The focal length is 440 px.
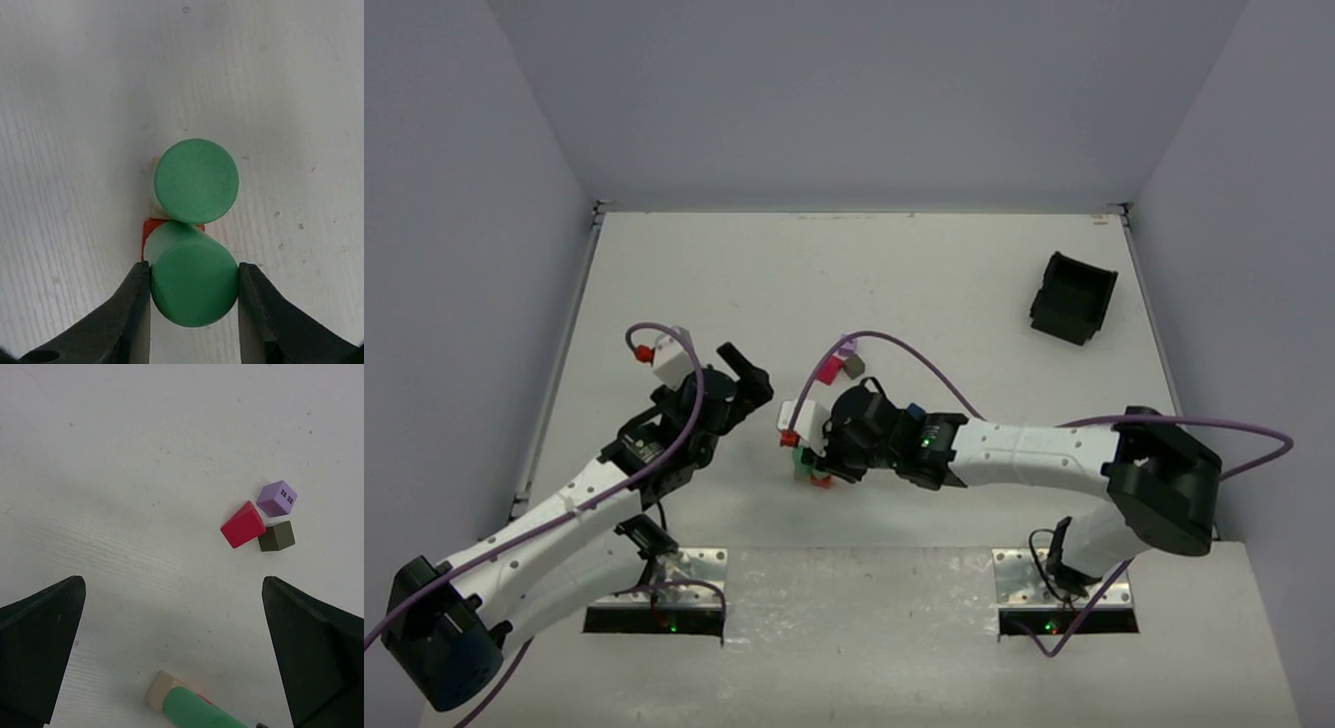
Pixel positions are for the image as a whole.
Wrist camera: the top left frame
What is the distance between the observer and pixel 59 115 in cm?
23.1

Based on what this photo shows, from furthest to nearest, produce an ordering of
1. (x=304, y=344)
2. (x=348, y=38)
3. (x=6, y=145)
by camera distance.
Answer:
(x=348, y=38)
(x=6, y=145)
(x=304, y=344)

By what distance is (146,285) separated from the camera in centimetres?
11.8

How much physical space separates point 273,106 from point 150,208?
0.288ft

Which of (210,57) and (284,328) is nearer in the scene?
(284,328)

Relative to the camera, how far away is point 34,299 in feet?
0.73

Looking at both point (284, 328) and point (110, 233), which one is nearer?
point (284, 328)

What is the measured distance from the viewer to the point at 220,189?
0.15m

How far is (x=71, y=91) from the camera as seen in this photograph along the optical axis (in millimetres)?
232

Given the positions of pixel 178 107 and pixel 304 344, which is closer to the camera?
pixel 304 344

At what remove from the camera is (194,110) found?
23.8 centimetres

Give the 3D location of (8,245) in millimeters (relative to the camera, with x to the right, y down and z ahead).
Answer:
(-88, 32, 224)

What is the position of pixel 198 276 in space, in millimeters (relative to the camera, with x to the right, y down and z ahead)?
(5, 30, 137)

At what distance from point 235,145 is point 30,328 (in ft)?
0.47

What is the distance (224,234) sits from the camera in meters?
0.24

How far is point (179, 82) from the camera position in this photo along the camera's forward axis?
0.24 m

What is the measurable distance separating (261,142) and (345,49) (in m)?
0.07

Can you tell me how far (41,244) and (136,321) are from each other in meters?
0.14

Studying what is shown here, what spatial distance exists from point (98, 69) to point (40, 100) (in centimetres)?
3.4

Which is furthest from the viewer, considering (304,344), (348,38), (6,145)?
(348,38)

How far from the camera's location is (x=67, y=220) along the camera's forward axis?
228 mm

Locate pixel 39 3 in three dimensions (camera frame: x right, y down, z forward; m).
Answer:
(-0.073, -0.091, 0.233)

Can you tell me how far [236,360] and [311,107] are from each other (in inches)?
5.76
